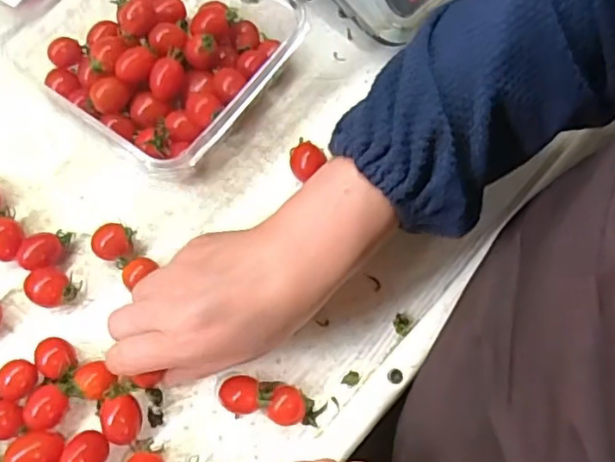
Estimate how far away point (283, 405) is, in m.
0.369
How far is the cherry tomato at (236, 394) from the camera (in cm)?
38.5
